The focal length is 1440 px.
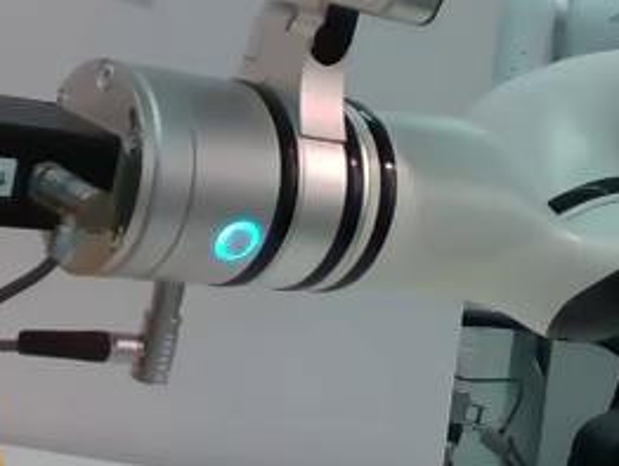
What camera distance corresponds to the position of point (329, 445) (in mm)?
792

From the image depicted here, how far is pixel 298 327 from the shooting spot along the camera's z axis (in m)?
0.789

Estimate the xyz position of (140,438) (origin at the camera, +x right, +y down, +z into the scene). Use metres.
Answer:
(-0.094, 0.115, 0.802)

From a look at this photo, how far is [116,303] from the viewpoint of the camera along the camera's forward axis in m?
0.798

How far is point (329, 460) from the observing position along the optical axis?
0.793 meters

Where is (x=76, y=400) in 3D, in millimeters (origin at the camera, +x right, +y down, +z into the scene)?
(-130, 94, 805)

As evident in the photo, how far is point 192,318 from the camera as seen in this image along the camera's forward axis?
79.4cm

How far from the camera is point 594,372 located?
248.5cm

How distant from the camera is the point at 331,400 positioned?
0.790 metres

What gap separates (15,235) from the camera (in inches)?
31.47

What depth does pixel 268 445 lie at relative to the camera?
79.6 cm

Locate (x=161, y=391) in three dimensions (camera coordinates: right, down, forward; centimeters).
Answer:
(-8.2, 8.8, 79.9)
